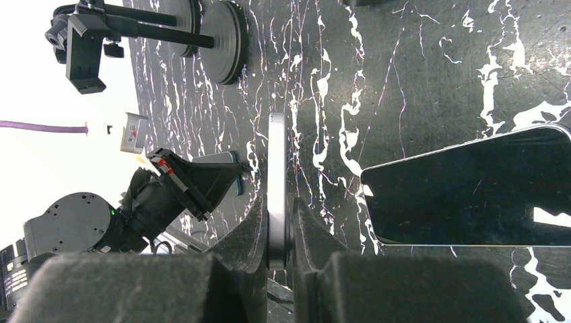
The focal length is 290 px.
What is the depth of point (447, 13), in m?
0.200
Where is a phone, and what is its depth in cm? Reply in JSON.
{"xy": [481, 192], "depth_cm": 19.5}
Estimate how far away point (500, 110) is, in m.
0.185
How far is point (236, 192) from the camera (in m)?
0.450
